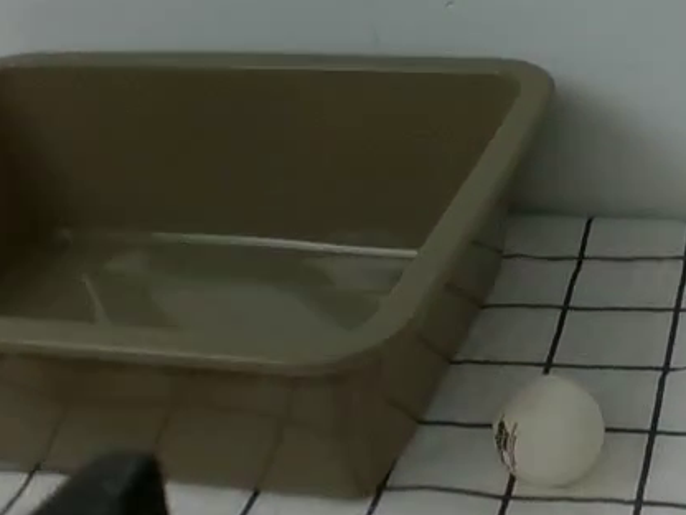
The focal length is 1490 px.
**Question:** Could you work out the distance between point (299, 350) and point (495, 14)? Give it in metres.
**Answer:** 0.231

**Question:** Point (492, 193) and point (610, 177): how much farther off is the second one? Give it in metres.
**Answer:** 0.128

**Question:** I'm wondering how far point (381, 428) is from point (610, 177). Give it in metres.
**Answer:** 0.201

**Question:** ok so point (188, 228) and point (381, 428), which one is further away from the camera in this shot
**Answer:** point (188, 228)

